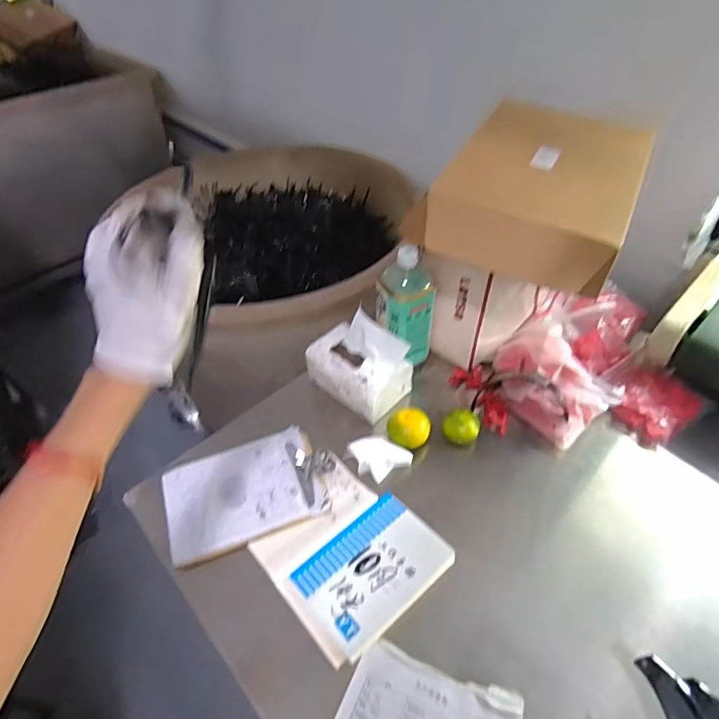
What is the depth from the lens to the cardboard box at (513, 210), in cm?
71.5
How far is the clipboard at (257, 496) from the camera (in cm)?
68.2
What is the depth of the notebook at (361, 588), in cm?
59.2
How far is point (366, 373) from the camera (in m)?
0.71
